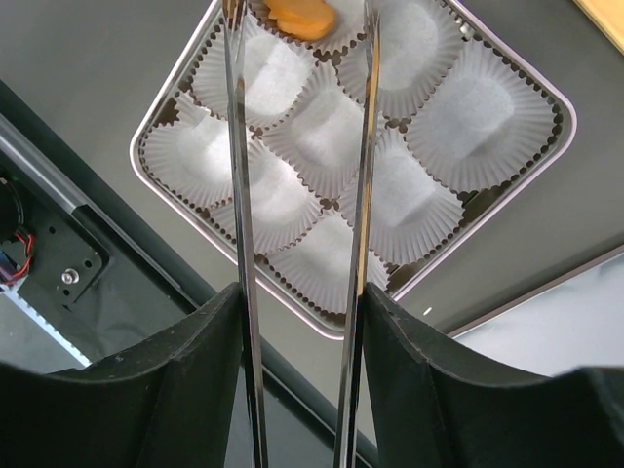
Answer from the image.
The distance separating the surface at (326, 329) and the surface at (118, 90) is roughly 22.4 cm.
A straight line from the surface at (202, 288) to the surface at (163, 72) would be 16.6 cm long.
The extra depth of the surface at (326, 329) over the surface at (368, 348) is 11.7 cm.
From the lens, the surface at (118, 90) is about 27.3 cm away.
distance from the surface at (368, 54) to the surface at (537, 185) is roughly 13.4 cm
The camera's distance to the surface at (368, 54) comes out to 20.9 cm.
